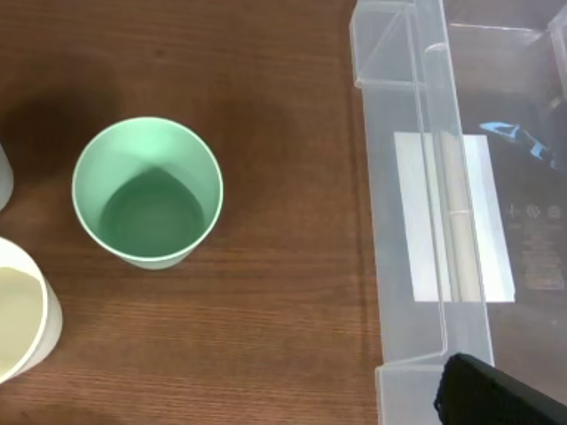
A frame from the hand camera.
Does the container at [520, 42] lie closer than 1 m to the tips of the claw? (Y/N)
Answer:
Y
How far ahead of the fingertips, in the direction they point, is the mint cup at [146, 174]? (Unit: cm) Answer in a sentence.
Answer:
For the fingertips to be even with the mint cup at [146, 174], the arm must advance 22.2 cm.
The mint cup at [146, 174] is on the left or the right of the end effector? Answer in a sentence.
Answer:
The lateral correction needed for the mint cup at [146, 174] is to the left.
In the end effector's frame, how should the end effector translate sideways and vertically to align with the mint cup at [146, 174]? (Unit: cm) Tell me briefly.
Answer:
It's 4.4 cm left and 4.3 cm down.
